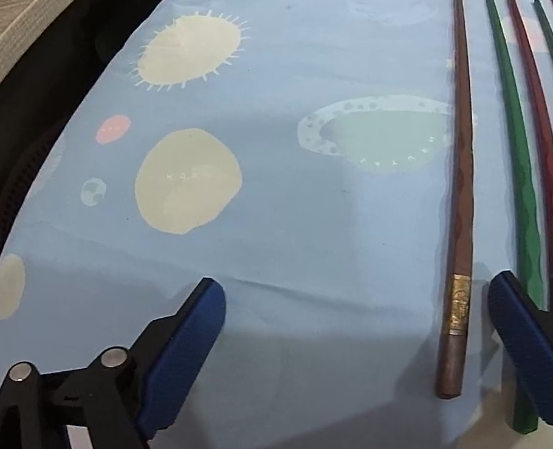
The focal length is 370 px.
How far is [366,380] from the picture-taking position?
10.7 cm

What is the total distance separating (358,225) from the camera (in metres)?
0.129

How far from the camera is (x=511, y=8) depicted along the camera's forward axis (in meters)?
0.164

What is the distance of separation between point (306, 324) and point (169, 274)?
54mm

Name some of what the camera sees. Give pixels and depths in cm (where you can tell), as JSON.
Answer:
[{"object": "grey wooden counter", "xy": [17, 22]}, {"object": "blue patterned tablecloth", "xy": [261, 205], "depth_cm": 14.0}]

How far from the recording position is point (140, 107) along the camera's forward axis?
17.7 cm

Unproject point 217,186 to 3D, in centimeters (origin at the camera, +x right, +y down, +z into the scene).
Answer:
(-2.4, -1.5, 14.8)

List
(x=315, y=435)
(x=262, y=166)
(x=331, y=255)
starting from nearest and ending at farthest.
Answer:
(x=315, y=435)
(x=331, y=255)
(x=262, y=166)

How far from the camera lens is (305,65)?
0.551 feet

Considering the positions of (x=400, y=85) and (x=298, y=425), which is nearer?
(x=298, y=425)

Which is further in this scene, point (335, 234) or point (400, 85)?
point (400, 85)

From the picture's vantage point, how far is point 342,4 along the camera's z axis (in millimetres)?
186

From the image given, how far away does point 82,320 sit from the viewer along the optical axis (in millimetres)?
133

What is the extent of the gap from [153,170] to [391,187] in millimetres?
100

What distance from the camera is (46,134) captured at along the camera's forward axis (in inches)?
18.95

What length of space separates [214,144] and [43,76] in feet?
1.615

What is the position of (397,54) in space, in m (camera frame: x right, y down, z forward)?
(0.057, -0.082, 0.161)

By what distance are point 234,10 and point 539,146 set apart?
187 millimetres
